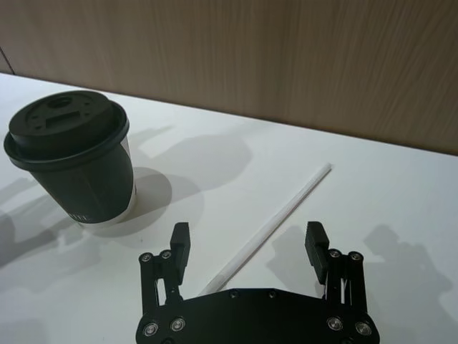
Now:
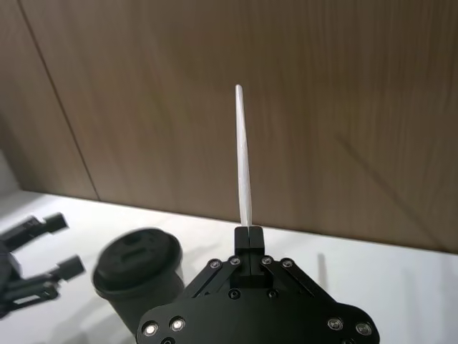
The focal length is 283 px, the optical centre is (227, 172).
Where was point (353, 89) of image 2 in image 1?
out of view
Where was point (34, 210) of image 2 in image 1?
out of view
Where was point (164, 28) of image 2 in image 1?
out of view
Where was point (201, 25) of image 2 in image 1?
out of view
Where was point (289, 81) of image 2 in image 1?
out of view
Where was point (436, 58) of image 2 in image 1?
out of view
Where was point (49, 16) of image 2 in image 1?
out of view
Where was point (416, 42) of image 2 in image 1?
out of view
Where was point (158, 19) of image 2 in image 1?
out of view
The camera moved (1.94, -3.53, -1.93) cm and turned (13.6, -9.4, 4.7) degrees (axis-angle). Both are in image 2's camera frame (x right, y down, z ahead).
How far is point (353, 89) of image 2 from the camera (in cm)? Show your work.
Same point in image 1: out of view, so can't triangulate
Estimated depth ~ 28.1 cm
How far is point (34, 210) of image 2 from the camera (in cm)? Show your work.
Same point in image 1: out of view, so can't triangulate
Estimated depth ~ 54.2 cm
